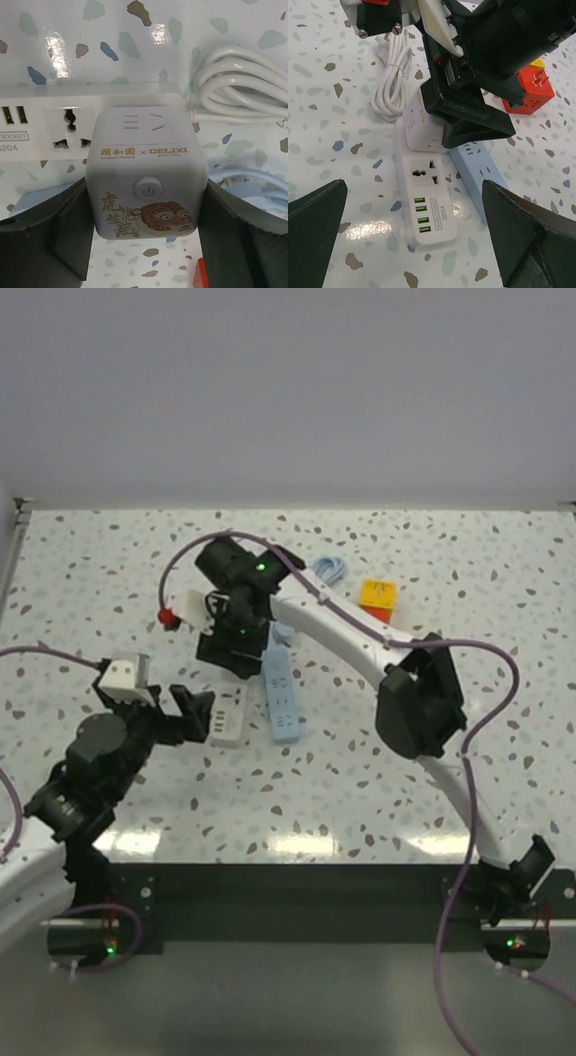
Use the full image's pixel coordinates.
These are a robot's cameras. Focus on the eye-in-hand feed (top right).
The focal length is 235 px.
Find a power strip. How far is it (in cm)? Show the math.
Position in the image: (428, 198)
Edge pixels: (399, 183), (443, 176)
Span in the image = √((443 - 399)² + (183 - 176)²) = 45 px
Actual span ≈ 5.3 cm
Depth = focal length × actual span / span in the image = 235 × 5.3 / 45 = 27.7 cm
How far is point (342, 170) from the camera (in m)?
0.278
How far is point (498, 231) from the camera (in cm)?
11.5
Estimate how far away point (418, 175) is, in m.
0.271
